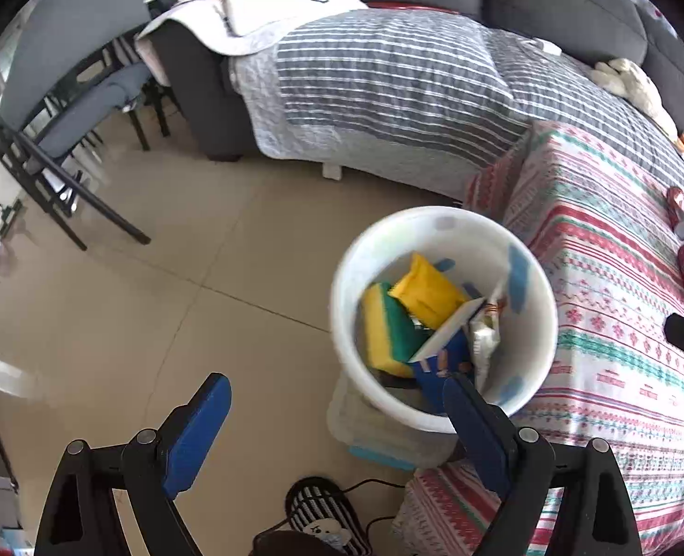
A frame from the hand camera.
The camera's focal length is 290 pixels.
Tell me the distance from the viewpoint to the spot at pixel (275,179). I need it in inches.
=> 27.9
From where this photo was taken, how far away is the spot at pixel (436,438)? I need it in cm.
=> 31.0
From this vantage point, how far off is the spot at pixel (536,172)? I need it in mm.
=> 299
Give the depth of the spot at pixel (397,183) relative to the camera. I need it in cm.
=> 66.4
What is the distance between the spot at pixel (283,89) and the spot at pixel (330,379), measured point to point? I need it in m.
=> 0.558
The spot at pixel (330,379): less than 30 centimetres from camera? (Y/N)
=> N
